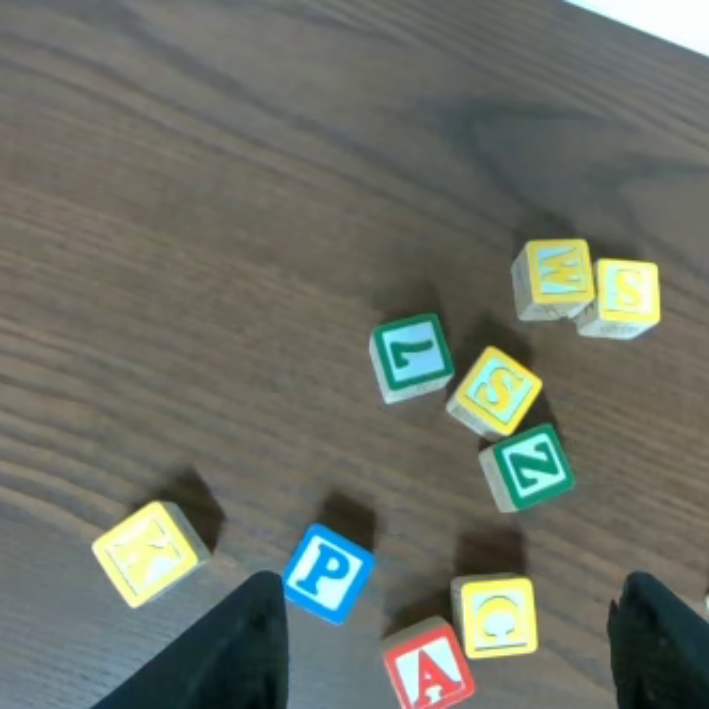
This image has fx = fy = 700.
1. Across the image, toward the yellow cube @ (490, 402), which way does the block @ (152, 549) need to go? Left or right?
right
2. Up or down in the image: which way must the yellow cube @ (490, 402) move to reach the block @ (152, 549)?
down
